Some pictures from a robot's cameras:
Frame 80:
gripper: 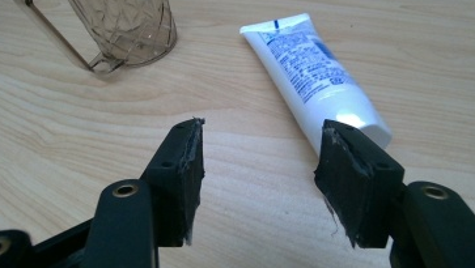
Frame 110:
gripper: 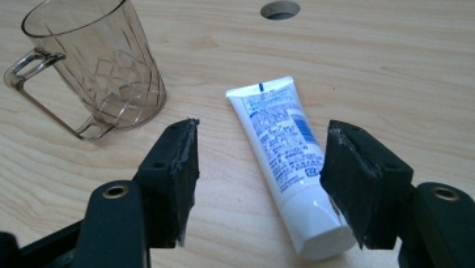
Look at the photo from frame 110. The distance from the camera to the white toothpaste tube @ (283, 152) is 17.6 cm.
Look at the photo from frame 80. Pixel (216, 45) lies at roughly 25.5 cm from the camera.
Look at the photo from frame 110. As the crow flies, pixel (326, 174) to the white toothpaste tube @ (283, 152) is 7.5 cm.
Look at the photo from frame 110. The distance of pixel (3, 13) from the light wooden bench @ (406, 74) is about 62.8 cm.
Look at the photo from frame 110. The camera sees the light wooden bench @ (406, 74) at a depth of 25.2 cm.
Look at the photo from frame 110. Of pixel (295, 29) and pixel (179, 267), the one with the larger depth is pixel (295, 29).
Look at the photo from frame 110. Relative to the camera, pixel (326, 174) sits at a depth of 10.2 cm.
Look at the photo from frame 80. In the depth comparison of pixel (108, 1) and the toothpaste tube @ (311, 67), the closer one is the toothpaste tube @ (311, 67).
